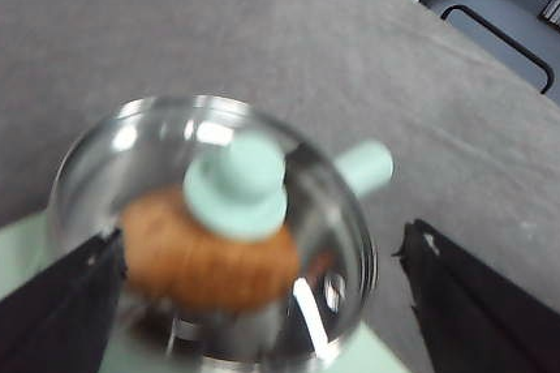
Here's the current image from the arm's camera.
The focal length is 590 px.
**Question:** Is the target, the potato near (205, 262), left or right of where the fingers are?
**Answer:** Left

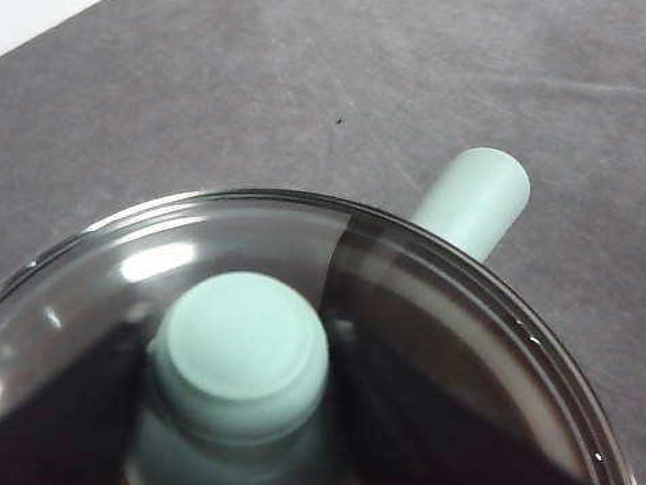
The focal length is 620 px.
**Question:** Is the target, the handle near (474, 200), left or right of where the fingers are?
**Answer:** Right

